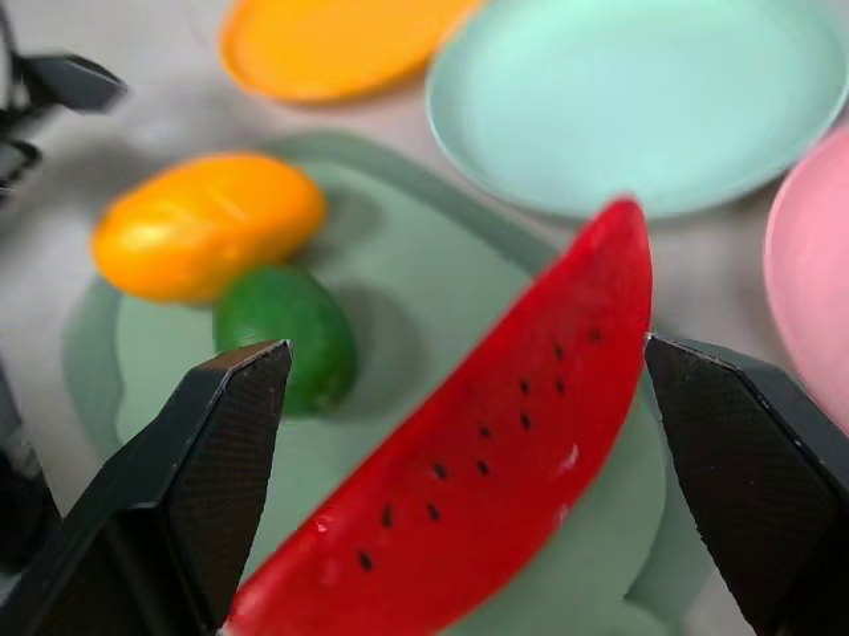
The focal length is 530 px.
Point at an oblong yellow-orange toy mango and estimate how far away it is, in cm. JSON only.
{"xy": [216, 217], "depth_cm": 23.1}
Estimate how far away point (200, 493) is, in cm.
6.3
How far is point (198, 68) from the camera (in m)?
0.380
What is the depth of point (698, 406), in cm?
8.2
